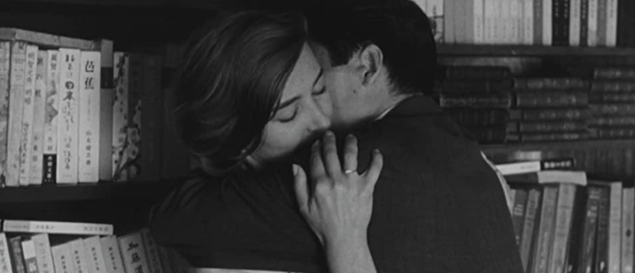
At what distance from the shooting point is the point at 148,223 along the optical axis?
1645mm

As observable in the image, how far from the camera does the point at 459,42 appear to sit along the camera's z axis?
217 cm

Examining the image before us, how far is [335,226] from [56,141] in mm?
569

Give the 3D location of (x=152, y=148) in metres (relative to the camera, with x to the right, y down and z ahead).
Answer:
(-0.29, 0.02, 1.90)

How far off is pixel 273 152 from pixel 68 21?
0.64m

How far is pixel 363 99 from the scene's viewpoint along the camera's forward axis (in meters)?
1.65

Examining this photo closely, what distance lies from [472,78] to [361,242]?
0.79 meters

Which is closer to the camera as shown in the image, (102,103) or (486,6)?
(102,103)

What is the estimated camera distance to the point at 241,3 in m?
1.85

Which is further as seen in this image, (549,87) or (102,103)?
(549,87)

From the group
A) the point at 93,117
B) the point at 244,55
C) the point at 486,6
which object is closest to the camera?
the point at 244,55

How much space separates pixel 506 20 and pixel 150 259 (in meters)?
0.88

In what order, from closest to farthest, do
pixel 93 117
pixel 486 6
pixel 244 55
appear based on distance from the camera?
1. pixel 244 55
2. pixel 93 117
3. pixel 486 6

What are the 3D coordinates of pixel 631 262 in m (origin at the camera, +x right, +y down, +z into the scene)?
(0.70, 0.28, 2.46)

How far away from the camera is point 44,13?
2002mm

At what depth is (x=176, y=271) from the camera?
1944 millimetres

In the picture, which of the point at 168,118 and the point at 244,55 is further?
the point at 168,118

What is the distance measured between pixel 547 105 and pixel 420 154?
0.86 metres

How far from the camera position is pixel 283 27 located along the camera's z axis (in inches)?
60.9

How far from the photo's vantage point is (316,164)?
4.94 ft

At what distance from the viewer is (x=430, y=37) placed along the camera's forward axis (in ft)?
5.54

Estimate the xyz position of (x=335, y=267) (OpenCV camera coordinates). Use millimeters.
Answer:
(24, 174, 1465)

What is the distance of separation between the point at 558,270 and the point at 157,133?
38.1 inches
